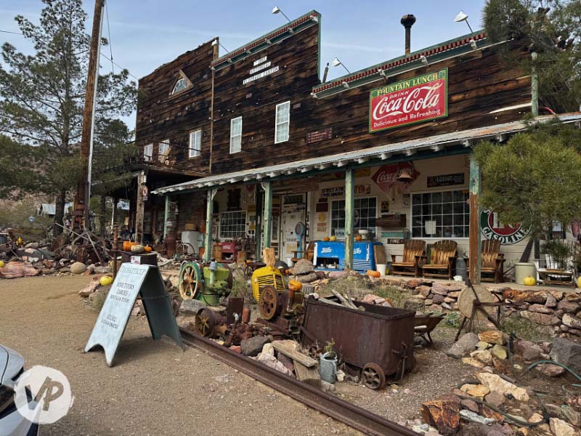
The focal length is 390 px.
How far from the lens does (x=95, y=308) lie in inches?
292

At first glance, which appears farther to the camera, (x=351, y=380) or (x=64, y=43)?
(x=64, y=43)

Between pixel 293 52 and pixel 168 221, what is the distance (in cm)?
850

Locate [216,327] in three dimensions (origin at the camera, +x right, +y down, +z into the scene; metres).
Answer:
(-1.10, 1.62, 5.80)

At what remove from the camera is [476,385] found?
4219 mm

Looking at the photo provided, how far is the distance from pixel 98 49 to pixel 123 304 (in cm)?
1479

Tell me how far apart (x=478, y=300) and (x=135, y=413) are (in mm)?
4673

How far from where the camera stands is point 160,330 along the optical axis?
557cm

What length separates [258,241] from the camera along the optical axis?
15102mm

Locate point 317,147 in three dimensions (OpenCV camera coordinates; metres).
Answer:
(0.89, -2.38, 13.12)

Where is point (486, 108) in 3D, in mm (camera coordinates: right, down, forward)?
(4748, -2651, 9461)

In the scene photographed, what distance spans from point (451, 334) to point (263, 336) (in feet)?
10.4

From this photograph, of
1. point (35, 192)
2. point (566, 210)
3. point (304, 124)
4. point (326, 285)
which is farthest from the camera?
point (35, 192)

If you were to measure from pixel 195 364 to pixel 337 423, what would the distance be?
2.04 m

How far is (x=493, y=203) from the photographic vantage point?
13.1ft

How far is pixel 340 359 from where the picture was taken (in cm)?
468

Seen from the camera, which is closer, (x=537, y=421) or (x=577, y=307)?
(x=537, y=421)

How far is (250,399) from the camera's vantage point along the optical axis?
3760 millimetres

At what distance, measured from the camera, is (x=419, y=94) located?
1068cm

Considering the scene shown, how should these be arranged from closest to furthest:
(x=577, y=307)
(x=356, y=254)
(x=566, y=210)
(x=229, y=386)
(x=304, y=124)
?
(x=566, y=210) < (x=229, y=386) < (x=577, y=307) < (x=356, y=254) < (x=304, y=124)

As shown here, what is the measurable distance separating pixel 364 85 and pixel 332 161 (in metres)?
3.65

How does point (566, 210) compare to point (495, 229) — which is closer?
point (566, 210)

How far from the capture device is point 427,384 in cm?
439
